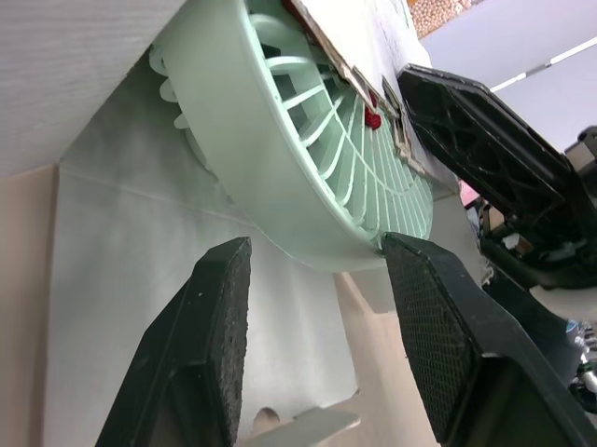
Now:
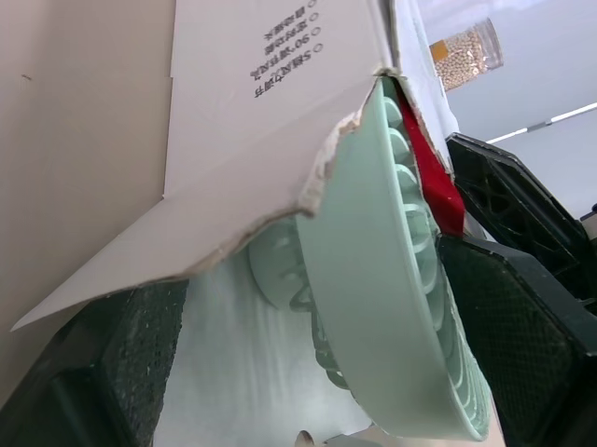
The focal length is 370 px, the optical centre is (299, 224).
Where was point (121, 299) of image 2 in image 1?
on the gripper
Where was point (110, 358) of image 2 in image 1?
on the gripper
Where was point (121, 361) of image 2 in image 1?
on the gripper
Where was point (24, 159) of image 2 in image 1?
out of view
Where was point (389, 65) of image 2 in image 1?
out of view
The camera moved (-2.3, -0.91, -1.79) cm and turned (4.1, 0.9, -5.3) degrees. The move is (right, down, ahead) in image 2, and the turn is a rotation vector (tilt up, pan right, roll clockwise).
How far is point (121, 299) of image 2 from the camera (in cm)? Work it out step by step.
In image 1: it moves with the camera, so can't triangulate
Estimated depth ≈ 6.5 cm
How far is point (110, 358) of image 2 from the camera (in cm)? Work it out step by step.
In image 1: it moves with the camera, so can't triangulate
Estimated depth ≈ 5.7 cm
